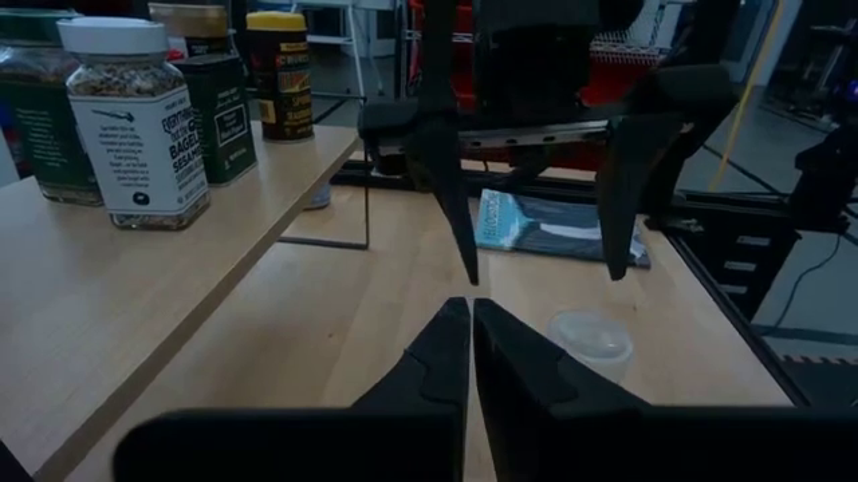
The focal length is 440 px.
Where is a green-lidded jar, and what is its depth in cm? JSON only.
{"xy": [212, 71], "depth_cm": 27.8}
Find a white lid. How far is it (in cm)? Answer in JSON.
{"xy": [109, 35], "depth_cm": 19.9}
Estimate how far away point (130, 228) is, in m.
0.248
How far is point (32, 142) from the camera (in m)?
0.255
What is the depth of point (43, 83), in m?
0.236
